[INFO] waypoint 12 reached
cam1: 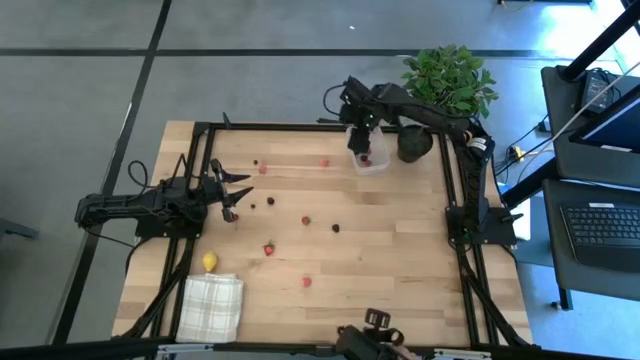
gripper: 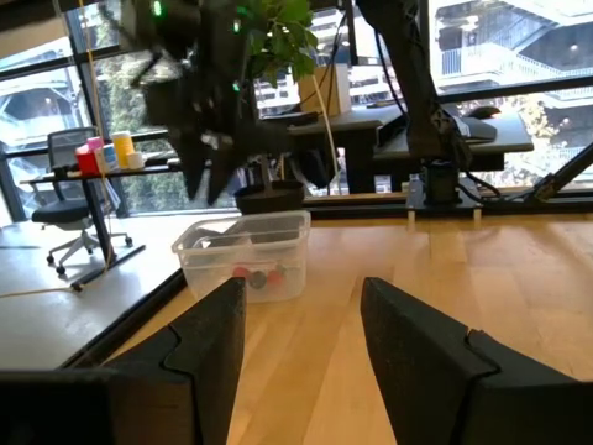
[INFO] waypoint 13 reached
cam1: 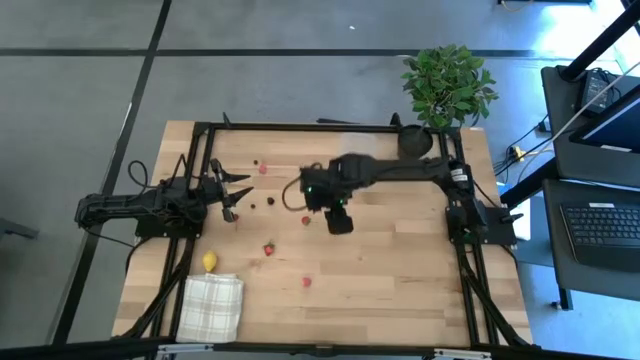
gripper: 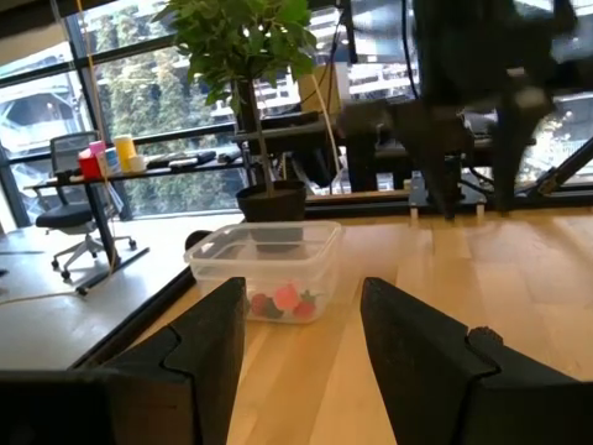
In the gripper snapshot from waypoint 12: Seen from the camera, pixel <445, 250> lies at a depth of 603 mm.
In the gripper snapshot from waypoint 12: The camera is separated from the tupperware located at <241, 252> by 443 mm.
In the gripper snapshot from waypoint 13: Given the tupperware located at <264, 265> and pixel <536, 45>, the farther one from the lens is the tupperware located at <264, 265>.
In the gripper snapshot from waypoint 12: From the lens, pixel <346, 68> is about 1374 mm away.
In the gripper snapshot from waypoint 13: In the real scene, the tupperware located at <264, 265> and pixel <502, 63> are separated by 273 mm, point to point.
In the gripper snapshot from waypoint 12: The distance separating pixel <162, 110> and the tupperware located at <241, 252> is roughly 172 mm.
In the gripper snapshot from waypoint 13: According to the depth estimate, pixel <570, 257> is 523 mm from the camera.
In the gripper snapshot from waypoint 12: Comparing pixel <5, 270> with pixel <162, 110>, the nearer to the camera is pixel <162, 110>.
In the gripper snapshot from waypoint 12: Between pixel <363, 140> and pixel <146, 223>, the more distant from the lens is pixel <146, 223>.
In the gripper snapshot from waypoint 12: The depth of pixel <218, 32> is 404 mm.
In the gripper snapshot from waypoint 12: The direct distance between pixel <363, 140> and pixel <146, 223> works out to 2800 mm.
